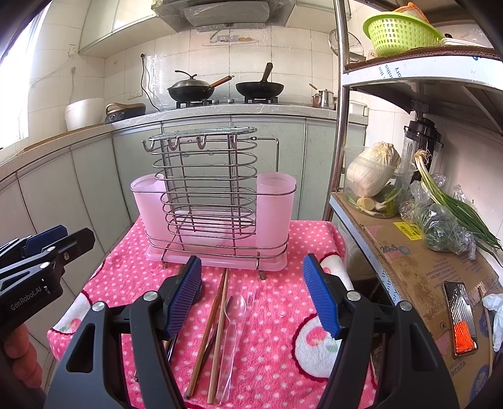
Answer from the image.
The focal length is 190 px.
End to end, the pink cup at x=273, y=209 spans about 13.4 cm.
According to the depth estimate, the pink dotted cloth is 19.8 cm from the camera.
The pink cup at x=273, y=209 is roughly 5.2 cm across.
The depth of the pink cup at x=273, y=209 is 27.5 cm.
